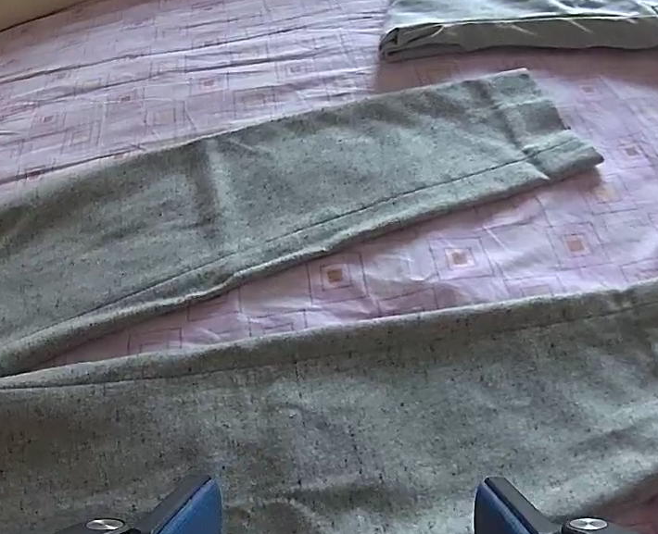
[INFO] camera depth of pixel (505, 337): 39 cm
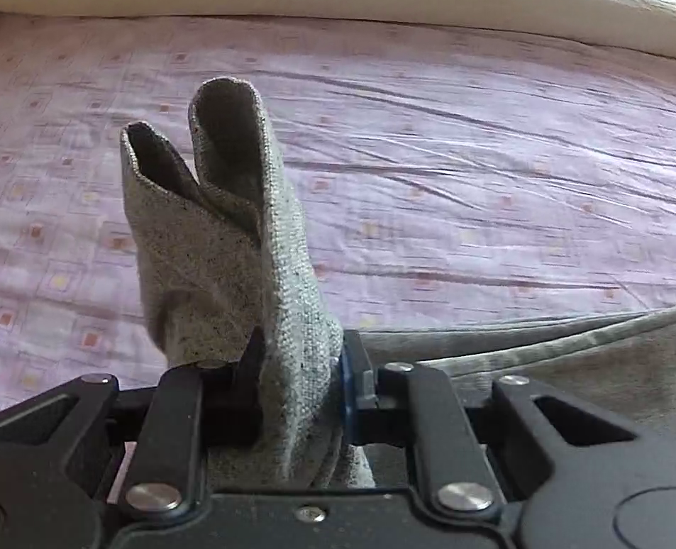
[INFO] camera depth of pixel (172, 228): 15 cm
